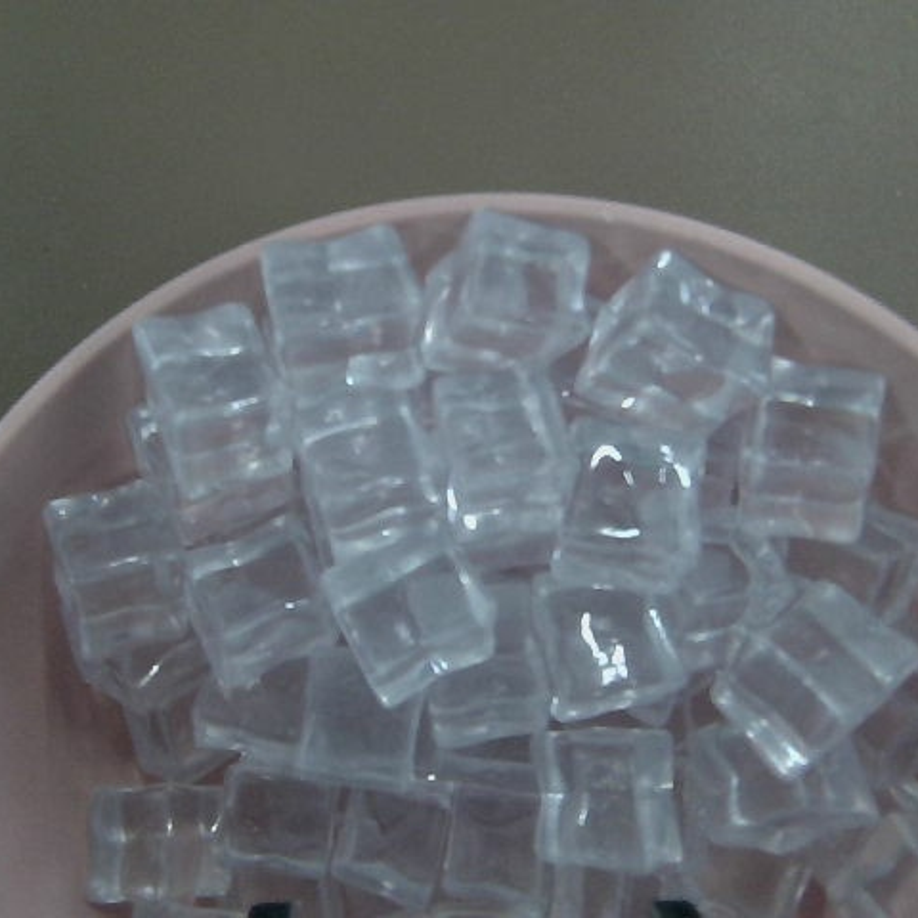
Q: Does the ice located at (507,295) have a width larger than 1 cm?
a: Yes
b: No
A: a
